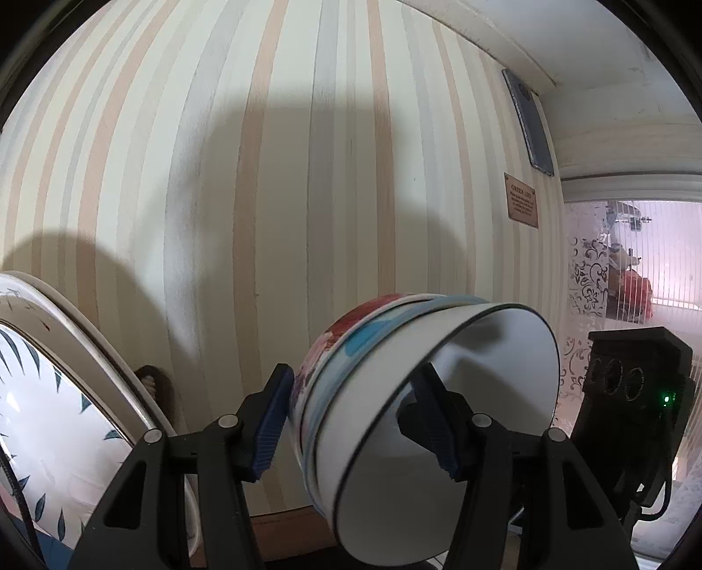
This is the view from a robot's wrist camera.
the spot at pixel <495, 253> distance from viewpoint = 22.7 cm
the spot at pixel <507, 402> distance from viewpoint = 12.1 cm
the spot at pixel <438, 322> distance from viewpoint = 8.2 cm
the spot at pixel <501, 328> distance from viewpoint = 11.7 cm
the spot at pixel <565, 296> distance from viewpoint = 32.9 cm
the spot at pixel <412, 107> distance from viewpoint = 17.2 cm
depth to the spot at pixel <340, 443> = 6.8 cm
